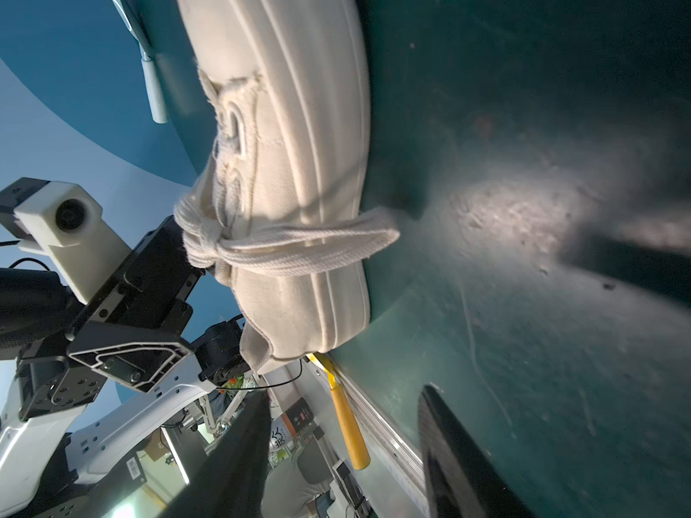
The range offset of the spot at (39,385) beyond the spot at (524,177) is 18.0 cm.
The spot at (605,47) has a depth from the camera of 6.3 cm.
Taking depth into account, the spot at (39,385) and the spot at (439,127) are 38.8 cm apart.
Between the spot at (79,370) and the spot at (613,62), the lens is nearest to the spot at (613,62).
